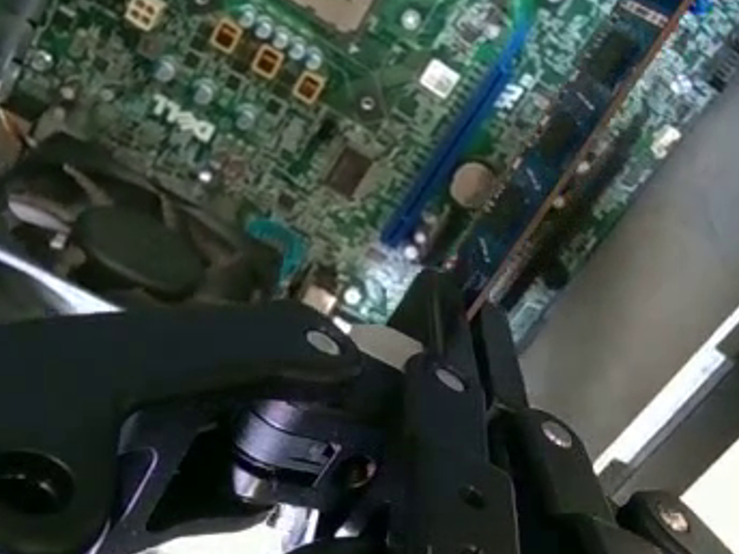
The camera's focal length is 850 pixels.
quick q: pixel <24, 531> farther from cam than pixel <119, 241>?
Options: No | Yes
No

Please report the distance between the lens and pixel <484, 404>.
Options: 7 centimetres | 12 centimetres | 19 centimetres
12 centimetres

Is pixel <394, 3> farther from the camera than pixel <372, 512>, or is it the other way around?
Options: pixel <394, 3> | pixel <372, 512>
pixel <394, 3>

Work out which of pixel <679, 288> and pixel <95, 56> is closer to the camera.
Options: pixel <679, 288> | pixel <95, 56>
pixel <679, 288>

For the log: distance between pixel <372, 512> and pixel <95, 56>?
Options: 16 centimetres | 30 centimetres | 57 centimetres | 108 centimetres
30 centimetres

